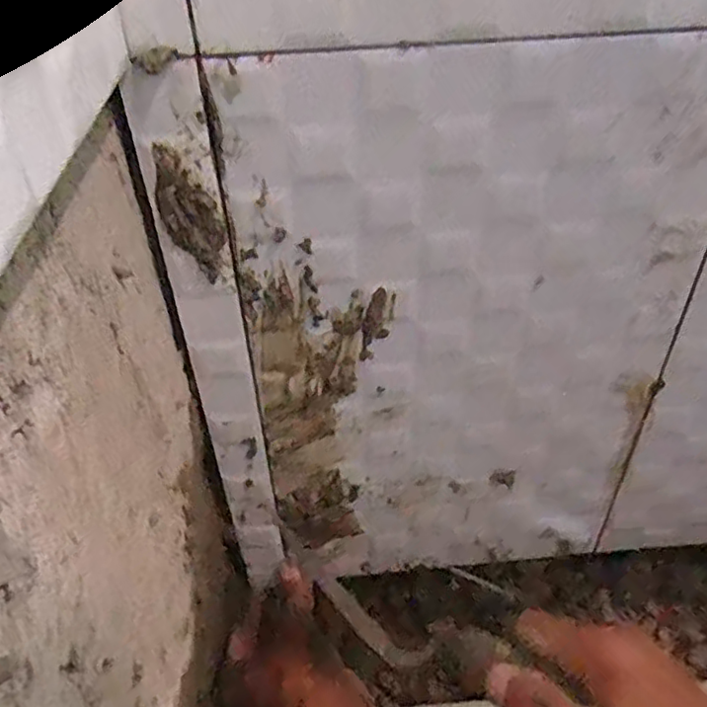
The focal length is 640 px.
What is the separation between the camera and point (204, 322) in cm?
34.0

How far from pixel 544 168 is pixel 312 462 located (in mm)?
234

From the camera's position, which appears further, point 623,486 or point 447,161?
point 623,486

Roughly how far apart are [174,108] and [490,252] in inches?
6.55

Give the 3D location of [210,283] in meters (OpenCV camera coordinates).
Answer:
(-0.073, -0.036, 0.325)

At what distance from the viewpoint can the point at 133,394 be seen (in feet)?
0.889

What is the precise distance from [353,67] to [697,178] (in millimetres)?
179

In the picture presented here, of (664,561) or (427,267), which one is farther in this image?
(664,561)

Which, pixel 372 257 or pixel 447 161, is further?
pixel 372 257

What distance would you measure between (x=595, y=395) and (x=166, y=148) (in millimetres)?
292

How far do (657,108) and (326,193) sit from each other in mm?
155

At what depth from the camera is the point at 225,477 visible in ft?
1.372

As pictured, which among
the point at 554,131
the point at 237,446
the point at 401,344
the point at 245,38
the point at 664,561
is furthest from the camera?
the point at 664,561

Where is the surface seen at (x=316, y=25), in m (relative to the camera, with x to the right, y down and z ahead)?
(-0.015, -0.132, 0.256)

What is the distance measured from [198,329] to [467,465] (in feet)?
0.684

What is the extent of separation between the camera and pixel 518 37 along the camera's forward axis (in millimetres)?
261

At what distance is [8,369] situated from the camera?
0.165 m

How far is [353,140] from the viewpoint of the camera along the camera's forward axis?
285mm

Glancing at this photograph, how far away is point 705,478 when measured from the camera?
476 mm

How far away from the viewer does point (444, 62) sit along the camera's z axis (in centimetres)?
26.8

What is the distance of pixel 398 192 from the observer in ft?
0.994

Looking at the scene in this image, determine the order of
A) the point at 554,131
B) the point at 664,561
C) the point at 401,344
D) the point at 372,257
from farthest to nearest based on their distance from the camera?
the point at 664,561
the point at 401,344
the point at 372,257
the point at 554,131

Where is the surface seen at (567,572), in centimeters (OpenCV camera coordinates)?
(18.5, 18.9, 55.0)
